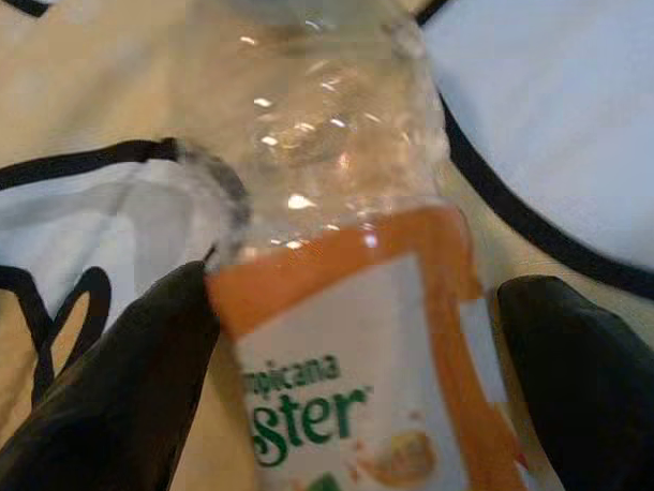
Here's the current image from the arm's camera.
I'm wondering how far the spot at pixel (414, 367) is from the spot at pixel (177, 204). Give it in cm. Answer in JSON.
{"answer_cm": 7.4}

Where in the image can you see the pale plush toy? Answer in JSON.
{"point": null}

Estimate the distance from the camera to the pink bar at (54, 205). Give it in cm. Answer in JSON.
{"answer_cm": null}

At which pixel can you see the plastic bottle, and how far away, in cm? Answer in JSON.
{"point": [344, 313], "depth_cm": 6.8}

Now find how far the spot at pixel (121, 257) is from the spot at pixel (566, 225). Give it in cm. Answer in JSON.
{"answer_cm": 10.7}

